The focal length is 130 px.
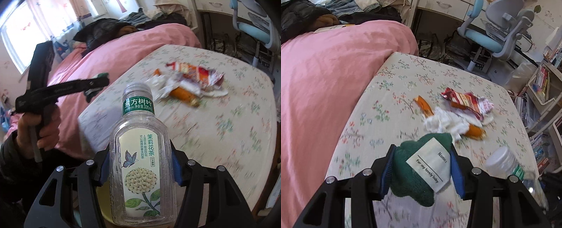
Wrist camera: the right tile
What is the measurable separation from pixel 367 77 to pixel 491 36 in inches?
33.36

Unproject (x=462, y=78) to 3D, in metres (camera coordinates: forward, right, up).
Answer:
(0.420, 0.142, 0.122)

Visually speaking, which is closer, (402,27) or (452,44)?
(402,27)

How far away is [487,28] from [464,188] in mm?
943

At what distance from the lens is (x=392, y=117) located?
0.807 ft

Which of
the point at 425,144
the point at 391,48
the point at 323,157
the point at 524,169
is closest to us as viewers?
the point at 425,144

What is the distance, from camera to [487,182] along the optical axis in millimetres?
61

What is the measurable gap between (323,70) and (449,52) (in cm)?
139.1

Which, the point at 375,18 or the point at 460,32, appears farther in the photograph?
the point at 460,32

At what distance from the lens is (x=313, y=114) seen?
0.165m

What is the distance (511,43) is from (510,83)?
365 millimetres

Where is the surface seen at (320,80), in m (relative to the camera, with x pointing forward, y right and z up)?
(0.199, -0.207, 0.069)

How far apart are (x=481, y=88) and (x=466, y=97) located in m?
0.180

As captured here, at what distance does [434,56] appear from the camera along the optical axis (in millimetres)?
1377

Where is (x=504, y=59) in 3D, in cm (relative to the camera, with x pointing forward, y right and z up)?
(69.3, 56.9, 37.3)

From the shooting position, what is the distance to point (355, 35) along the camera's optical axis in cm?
34.0

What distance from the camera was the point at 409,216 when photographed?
0.453 feet

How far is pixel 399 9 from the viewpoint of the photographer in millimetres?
744

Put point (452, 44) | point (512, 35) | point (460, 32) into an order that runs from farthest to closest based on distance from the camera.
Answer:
point (452, 44) → point (460, 32) → point (512, 35)

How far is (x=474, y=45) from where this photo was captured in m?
1.447

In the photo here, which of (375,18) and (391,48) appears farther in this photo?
(375,18)

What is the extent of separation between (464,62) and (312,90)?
1.267 metres

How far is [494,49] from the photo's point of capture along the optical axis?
2.252 feet
